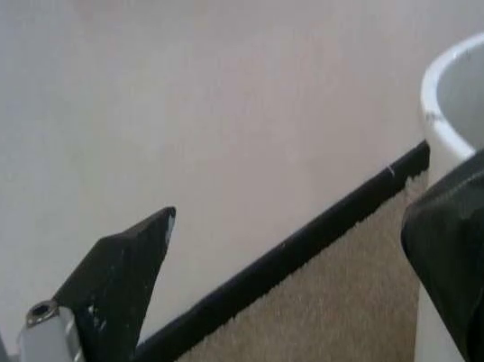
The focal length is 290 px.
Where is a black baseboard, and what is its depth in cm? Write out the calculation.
Pixel: (267, 272)
Edges: (265, 254), (282, 278)
Span in the image = √((282 - 265)² + (278 - 254)²) = 29 px
Actual span ≈ 4.8 cm
Depth = focal length · actual span / span in the image = 290 · 4.8 / 29 = 48.0 cm
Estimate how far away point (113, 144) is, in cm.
29.5
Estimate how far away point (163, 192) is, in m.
0.340
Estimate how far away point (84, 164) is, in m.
0.286
